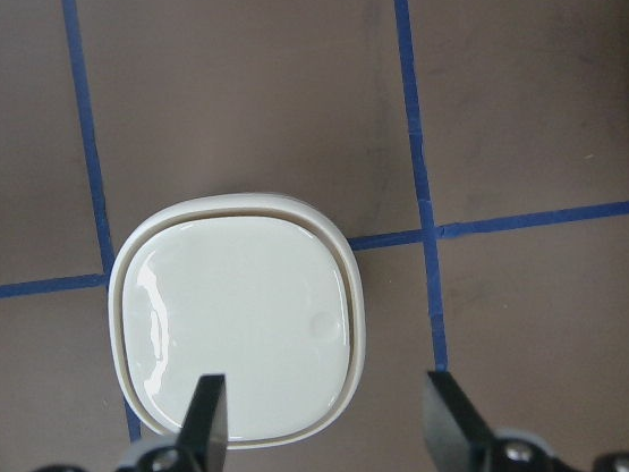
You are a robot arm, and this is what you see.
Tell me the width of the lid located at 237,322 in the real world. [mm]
131 millimetres.
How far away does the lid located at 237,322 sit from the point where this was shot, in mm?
266 millimetres.
